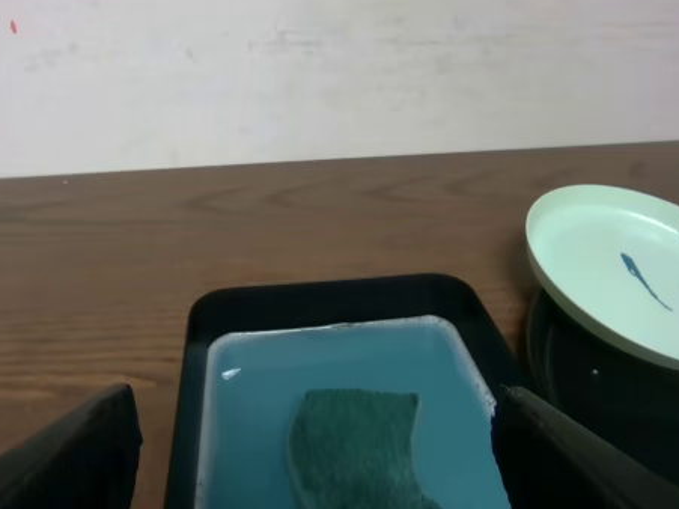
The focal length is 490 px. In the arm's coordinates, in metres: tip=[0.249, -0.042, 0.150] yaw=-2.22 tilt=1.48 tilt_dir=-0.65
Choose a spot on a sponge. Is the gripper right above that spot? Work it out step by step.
Sponge: at (356, 449)
Spot straight below the gripper: below the image
Gap right in the image ≈ 0.022 m
Gap up in the image ≈ 0.088 m
Image right, in the arm's axes = (cos(yaw), sin(yaw)) = (cos(-2.22), sin(-2.22)) = (-0.605, -0.797)
Image up, in the arm's axes = (-sin(yaw), cos(yaw)) = (0.797, -0.605)
Move = gap right × image right + gap up × image up = 0.022 × (-0.605, -0.797) + 0.088 × (0.797, -0.605) = (0.057, -0.071) m
Target = tip + move = (0.249, -0.042) + (0.057, -0.071) = (0.306, -0.113) m
Distance to move = √(0.057² + (-0.071)²) = 0.091 m
Lined up (within 0.02 m)? 0.091 ≥ 0.02, so no
